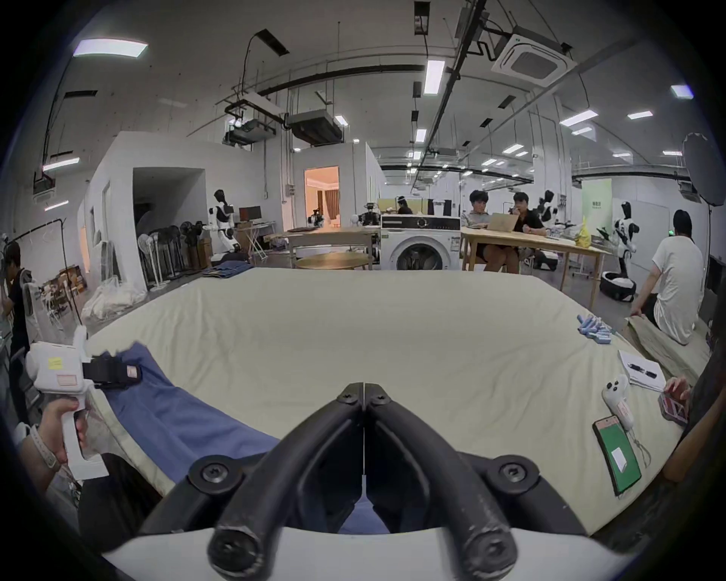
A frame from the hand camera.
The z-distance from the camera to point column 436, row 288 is 85 centimeters.
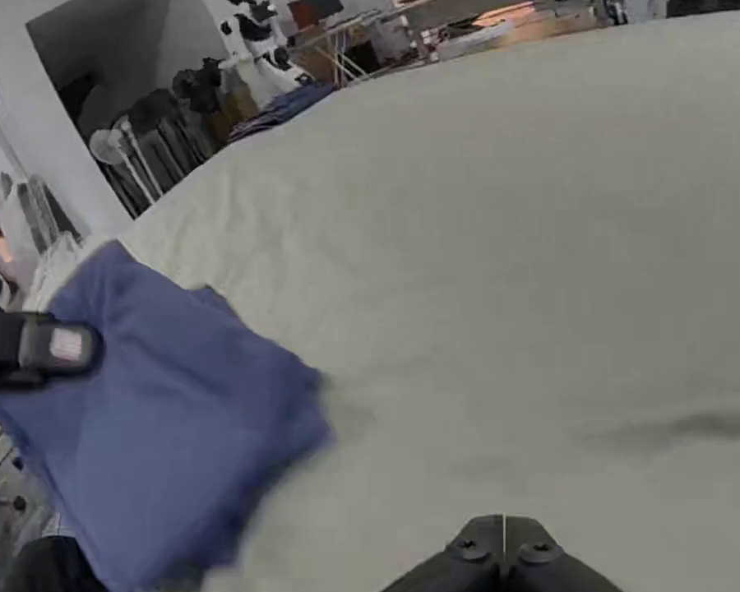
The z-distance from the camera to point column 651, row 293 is 21 centimeters.
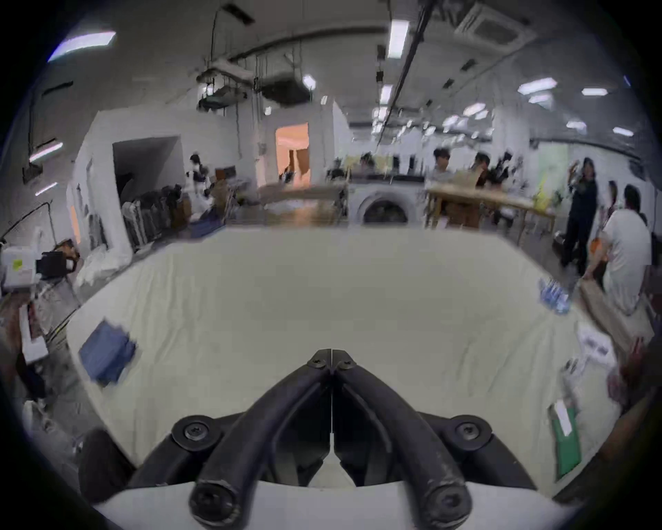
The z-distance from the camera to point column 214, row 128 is 406 centimeters.
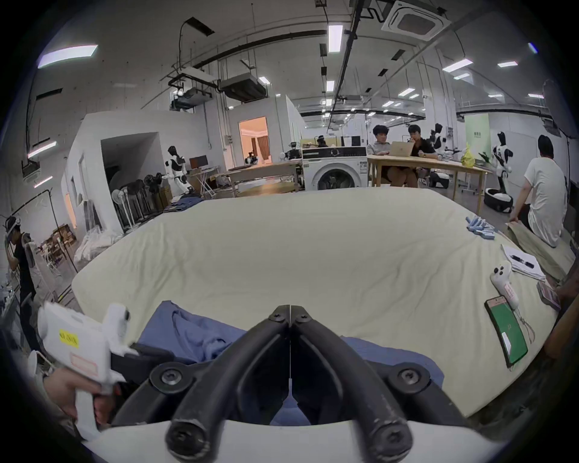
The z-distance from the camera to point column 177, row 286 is 36 centimeters.
